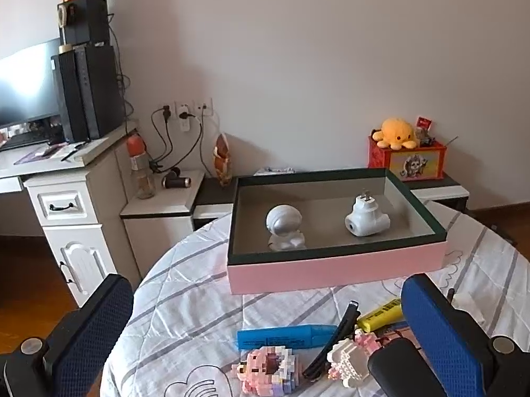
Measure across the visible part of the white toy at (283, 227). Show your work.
True size ≈ 4.3 cm
Edges: (268, 229), (300, 225)
Size in the image = √((300 - 268)² + (229 - 225)²) = 32 px
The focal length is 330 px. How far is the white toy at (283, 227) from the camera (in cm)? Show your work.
Depth = focal length × true size / size in the image = 330 × 4.3 / 32 = 44.3 cm
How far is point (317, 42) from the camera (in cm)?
134.0
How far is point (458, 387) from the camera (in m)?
0.061
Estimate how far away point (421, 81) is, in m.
1.406
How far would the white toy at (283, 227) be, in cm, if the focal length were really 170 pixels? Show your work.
Depth = focal length × true size / size in the image = 170 × 4.3 / 32 = 22.8 cm
